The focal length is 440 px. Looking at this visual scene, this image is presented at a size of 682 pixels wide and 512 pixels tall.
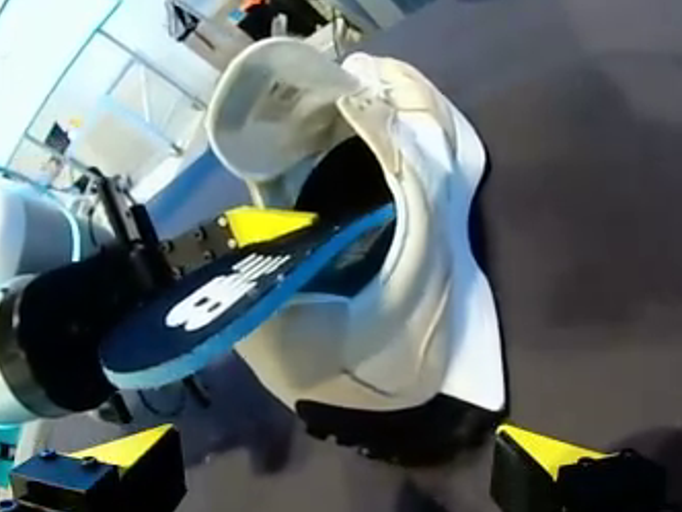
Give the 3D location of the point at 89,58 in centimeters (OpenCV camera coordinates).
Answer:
(-188.9, -150.3, 263.7)

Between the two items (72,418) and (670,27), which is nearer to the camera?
(670,27)

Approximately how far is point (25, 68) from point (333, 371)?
2.189 meters

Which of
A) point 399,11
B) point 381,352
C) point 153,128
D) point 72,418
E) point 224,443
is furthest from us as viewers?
point 153,128

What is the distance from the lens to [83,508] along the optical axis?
2.41 inches

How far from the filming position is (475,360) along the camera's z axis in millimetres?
184

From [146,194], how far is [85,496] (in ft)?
11.034

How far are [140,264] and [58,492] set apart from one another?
0.155 meters

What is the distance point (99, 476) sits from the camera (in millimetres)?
70

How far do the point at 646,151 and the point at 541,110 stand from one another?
8.2cm

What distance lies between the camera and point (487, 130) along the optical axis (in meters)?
0.278

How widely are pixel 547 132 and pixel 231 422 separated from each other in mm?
303

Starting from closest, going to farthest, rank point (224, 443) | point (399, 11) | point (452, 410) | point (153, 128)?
point (452, 410) < point (224, 443) < point (399, 11) < point (153, 128)

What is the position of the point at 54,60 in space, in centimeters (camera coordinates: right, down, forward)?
(-133.9, -92.8, 156.5)

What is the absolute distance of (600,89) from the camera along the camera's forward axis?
0.226 m

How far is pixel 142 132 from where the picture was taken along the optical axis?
9.974 ft

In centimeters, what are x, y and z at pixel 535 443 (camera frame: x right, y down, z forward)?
(4.5, 4.3, 8.7)

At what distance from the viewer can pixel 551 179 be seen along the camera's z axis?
0.739ft

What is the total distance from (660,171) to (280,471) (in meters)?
0.285

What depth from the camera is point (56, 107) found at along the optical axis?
9.620ft

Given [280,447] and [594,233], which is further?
[280,447]

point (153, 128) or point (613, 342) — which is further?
point (153, 128)

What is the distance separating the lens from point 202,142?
2999 mm
